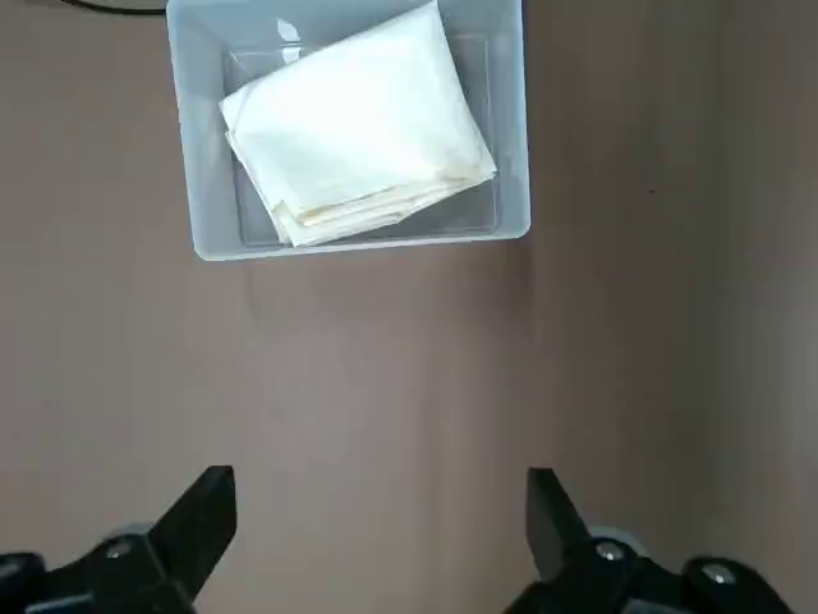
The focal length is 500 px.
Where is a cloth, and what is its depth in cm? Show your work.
Position in the image: (359, 134)
Endpoints: (253, 182), (462, 91)
Span in pixels = √((462 - 253)² + (182 - 91)²) = 228 px
True span ≈ 23.8 cm
Depth = focal length · true span / span in pixels = 500 · 23.8 / 228 = 52.2 cm
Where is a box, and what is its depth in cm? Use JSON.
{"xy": [228, 44], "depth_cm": 55.0}
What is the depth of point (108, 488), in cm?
60.6
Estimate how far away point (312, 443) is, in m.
0.60
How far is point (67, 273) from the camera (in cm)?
57.8
